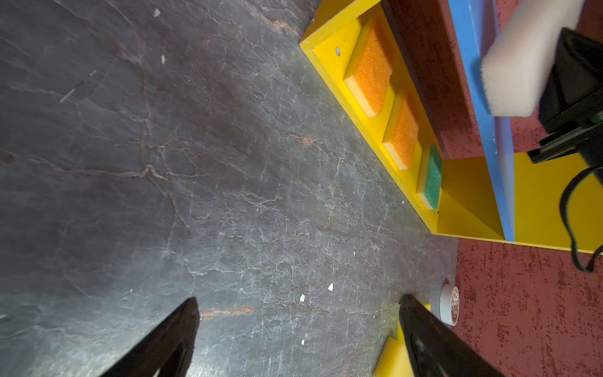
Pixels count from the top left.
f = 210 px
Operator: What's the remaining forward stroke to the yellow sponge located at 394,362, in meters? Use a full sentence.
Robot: Ignoring sideways offset, the yellow sponge located at 394,362 is ahead of the fingertips along the gripper's axis by 0.115m.
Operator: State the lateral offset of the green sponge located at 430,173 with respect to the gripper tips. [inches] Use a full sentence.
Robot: Seen from the wrist camera, the green sponge located at 430,173 is offset from the fingertips by 10.7in to the right.
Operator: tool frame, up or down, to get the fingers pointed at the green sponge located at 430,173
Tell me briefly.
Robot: You'd move down.
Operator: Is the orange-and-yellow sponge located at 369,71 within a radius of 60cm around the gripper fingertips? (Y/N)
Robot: Y
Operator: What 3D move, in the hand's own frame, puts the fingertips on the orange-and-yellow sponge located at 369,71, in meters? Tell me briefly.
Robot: You'd move 0.094m to the right, 0.090m up and 0.245m forward.
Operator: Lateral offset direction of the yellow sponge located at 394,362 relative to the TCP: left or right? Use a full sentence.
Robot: To center on the yellow sponge located at 394,362, the arm must translate right.
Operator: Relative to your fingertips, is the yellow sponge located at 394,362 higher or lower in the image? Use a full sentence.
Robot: The yellow sponge located at 394,362 is lower in the image.
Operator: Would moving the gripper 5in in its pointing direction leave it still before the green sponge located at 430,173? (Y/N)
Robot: Y
